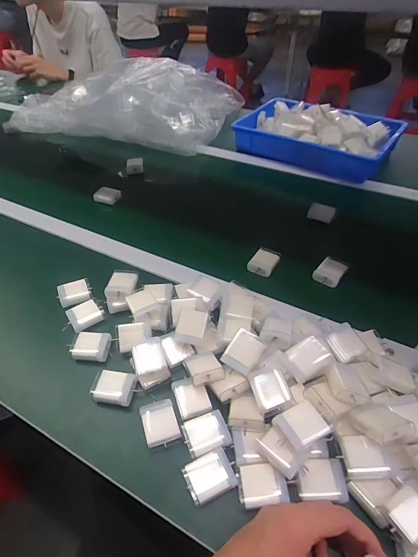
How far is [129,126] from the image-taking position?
0.963m

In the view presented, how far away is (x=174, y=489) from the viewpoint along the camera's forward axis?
0.367 m

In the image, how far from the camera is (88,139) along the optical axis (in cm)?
101.8

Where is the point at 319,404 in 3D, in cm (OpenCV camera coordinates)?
(12.4, 14.3, 38.6)

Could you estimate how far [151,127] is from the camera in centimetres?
94.3

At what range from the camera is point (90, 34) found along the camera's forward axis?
4.852 feet

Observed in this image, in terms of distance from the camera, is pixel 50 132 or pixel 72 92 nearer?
pixel 50 132

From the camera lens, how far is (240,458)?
1.241 feet

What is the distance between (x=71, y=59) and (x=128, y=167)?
1.088m

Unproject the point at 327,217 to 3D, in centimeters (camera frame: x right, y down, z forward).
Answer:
(24.1, -12.2, 71.7)

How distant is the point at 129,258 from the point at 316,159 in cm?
53.0

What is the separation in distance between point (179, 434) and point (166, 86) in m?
0.984

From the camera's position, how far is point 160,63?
1140 millimetres

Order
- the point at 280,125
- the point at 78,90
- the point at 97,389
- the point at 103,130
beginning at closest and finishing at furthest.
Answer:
the point at 97,389, the point at 280,125, the point at 103,130, the point at 78,90

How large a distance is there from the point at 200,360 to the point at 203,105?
88.6 centimetres

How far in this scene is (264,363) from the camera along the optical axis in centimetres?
43.9

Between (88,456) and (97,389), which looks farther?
(97,389)

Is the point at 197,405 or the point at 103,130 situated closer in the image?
the point at 197,405

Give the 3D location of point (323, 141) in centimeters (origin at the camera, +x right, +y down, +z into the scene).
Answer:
(28.2, -33.6, 87.5)

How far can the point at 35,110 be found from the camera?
3.703 ft

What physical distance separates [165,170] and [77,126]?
0.291 m

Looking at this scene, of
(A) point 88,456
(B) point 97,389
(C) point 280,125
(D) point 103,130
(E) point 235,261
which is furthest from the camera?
(D) point 103,130

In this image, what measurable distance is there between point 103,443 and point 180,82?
1053 millimetres
